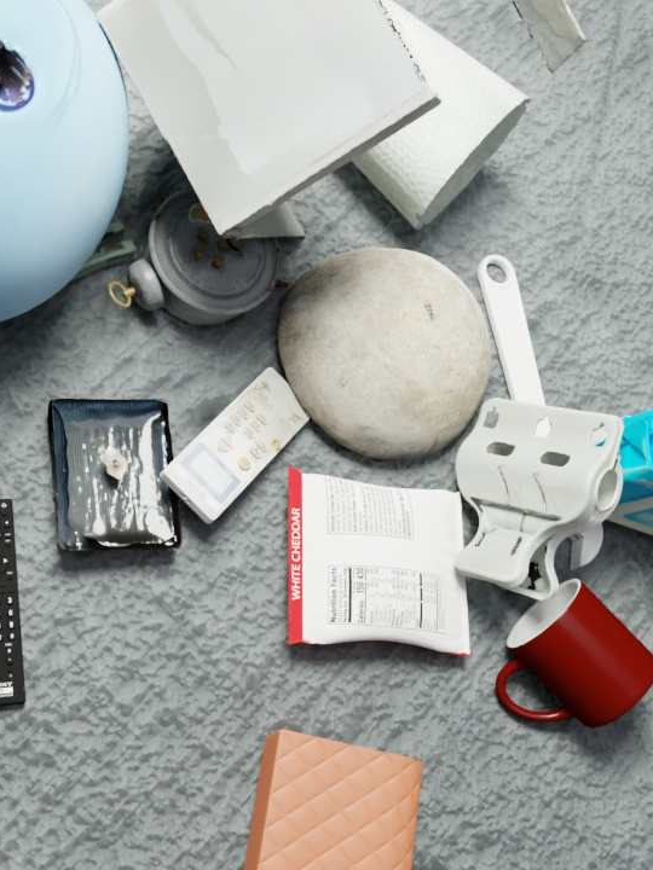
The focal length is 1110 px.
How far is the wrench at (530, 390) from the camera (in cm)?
90.8
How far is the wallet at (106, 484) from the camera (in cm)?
78.8
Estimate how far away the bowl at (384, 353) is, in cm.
85.2
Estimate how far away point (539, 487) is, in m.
0.789
